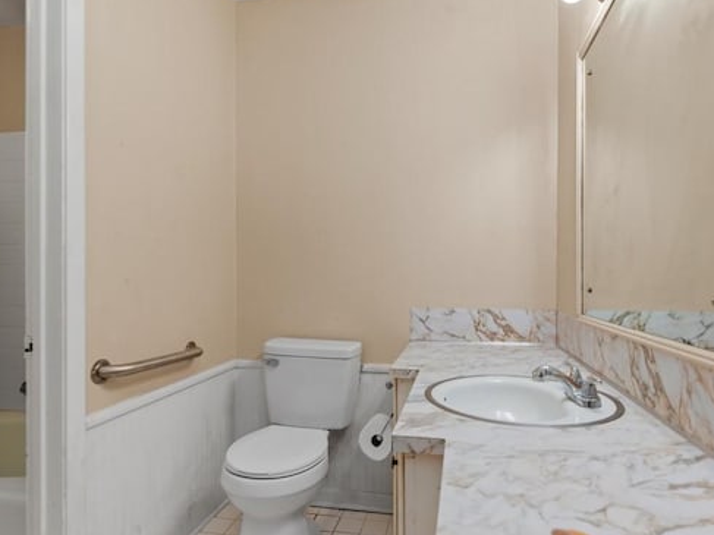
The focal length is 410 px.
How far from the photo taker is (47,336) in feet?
3.81

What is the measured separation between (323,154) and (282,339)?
2.89ft

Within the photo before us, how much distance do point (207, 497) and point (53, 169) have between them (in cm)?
140

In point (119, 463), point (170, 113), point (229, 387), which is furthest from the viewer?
point (229, 387)

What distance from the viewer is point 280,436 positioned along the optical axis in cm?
162

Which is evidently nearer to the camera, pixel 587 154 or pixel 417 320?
pixel 587 154

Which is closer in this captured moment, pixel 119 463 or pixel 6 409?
pixel 119 463

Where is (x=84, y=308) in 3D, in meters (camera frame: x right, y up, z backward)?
(-0.77, -0.12, -1.23)

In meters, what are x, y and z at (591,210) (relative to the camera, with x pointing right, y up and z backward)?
(0.81, 0.19, -1.35)

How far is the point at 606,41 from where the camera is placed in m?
1.22

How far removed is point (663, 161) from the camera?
0.90 metres

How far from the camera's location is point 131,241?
143 centimetres

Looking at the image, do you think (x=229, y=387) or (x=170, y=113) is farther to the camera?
(x=229, y=387)

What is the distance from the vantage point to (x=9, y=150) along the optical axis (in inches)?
82.8

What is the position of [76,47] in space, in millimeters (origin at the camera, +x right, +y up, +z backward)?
(-776, 614, -1219)

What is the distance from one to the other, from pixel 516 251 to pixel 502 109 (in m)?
0.62

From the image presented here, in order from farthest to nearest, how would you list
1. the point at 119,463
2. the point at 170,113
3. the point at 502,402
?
1. the point at 170,113
2. the point at 119,463
3. the point at 502,402

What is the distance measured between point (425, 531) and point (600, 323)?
79 cm

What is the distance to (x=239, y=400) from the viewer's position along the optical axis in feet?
6.63

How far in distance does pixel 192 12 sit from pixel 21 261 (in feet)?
4.70

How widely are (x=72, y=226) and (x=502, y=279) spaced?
1.53m

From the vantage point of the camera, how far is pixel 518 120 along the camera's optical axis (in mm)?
1744

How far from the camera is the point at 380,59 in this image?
6.23 ft
